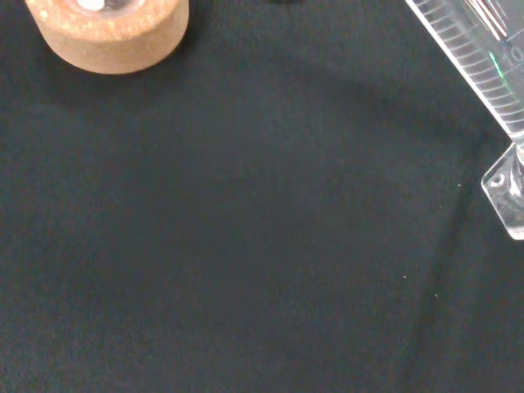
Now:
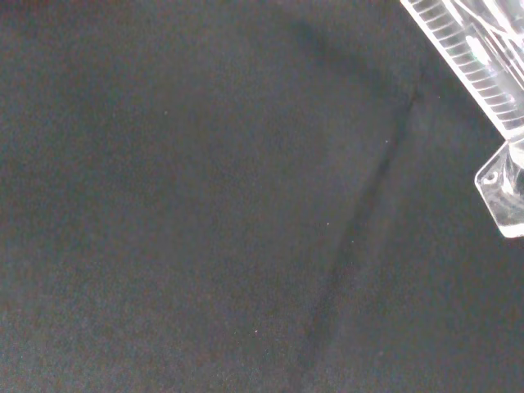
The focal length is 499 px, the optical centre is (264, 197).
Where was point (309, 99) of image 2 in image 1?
[368, 151]
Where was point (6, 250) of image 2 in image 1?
[77, 326]
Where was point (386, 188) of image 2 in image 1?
[466, 235]
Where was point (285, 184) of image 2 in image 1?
[352, 238]
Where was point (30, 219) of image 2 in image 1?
[100, 293]
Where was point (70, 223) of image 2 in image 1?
[137, 294]
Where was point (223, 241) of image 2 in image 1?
[292, 304]
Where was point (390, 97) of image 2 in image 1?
[455, 139]
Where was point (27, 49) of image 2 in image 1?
[95, 135]
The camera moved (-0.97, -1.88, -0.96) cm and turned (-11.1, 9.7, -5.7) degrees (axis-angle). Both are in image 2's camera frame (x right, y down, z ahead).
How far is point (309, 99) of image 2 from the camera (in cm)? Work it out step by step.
In image 1: (368, 151)
Lens distortion: small
With the camera's turn undone = (368, 151) rotated by (11.1, -9.7, 5.7) degrees = (293, 59)
Disparity in y = 59 - 99 = -40 px
Pixels from centre = 59 - 197 = -138 px
Depth = (focal length × move down - pixels from centre × move ahead) / disparity = (499 × (-1.88) - (-138) × (-0.96)) / (-40) = (-938.12 - 132.48) / (-40) = -1070.6 / (-40) = 26.8 cm
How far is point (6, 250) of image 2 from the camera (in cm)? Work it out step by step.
In image 1: (77, 326)
Lens distortion: small
With the camera's turn undone = (77, 326) rotated by (11.1, -9.7, 5.7) degrees = (-28, 209)
Disparity in y = 209 - 250 = -41 px
Pixels from centre = 209 - 197 = 12 px
Depth = (focal length × move down - pixels from centre × move ahead) / disparity = (499 × (-1.88) - 12 × (-0.96)) / (-41) = (-938.12 - (-11.52)) / (-41) = -926.6 / (-41) = 22.6 cm
